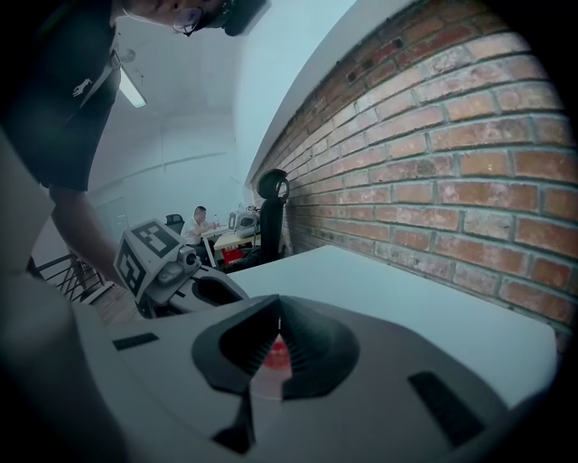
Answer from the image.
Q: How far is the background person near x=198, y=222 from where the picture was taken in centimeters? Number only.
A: 175
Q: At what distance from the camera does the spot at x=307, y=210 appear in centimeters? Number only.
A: 75
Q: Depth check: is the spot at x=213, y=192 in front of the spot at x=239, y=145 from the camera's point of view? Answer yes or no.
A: no
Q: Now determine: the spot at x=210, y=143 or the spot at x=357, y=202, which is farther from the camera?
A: spot at x=210, y=143
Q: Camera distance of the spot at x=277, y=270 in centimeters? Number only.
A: 47
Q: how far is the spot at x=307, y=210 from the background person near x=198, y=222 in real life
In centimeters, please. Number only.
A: 168
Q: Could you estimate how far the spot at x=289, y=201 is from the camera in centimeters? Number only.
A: 95
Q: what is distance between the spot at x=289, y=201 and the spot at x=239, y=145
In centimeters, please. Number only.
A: 143
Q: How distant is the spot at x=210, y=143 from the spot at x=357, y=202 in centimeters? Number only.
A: 257
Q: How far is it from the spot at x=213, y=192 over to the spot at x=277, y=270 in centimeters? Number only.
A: 212
